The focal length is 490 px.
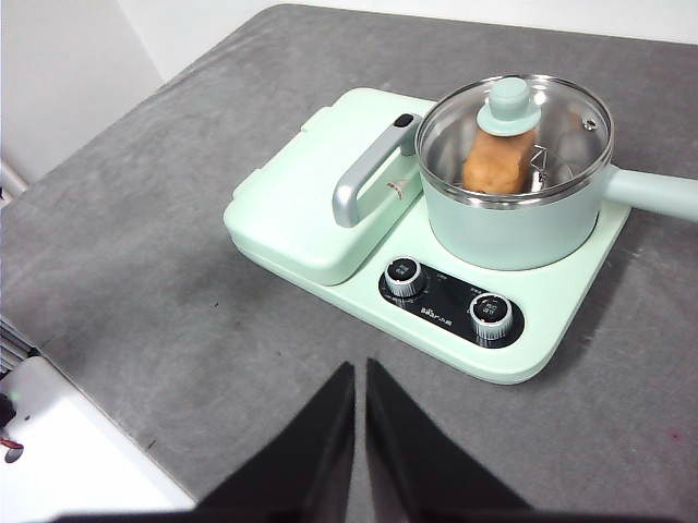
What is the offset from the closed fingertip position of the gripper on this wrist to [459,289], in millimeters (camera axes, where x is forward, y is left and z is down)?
(307, -88, -4)

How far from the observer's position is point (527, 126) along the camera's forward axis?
1.259 ft

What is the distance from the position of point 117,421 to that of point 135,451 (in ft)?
0.141

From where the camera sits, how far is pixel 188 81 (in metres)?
0.926

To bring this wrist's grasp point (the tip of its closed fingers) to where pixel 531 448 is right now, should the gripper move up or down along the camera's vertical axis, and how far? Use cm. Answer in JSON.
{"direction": "down", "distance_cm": 12.0}

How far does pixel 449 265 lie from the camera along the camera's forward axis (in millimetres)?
452

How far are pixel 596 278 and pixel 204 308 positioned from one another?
0.414 m

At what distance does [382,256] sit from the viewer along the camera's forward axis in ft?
1.561

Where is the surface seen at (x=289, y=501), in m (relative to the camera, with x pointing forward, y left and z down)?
(0.068, 0.009, 0.033)

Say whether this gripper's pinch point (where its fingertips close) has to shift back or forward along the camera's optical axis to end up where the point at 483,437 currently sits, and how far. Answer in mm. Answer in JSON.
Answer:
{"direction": "forward", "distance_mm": 280}

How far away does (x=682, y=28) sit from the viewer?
64.7cm

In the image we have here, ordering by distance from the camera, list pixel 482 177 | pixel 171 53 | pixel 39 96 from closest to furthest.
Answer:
pixel 482 177, pixel 39 96, pixel 171 53

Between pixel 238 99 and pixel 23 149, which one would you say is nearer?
pixel 238 99

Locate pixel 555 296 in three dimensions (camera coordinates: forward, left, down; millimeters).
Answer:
(407, -163, 31)

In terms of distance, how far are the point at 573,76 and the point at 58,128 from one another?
1.402 metres

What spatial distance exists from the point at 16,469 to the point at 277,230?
356mm

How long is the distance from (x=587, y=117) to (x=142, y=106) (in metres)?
0.783

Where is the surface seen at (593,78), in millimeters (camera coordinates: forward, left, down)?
(653, -311, -239)

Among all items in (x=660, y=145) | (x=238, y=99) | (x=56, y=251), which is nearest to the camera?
(x=660, y=145)

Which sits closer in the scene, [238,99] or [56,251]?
[56,251]

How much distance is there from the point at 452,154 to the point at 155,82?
146.3cm

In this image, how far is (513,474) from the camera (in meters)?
0.381

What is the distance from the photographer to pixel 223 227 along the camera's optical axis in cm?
64.3

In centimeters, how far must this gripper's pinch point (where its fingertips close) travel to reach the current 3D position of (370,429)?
1.5

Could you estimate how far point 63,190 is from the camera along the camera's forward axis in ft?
2.578

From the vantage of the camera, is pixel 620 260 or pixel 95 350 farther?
pixel 95 350

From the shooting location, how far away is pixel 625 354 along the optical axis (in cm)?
41.9
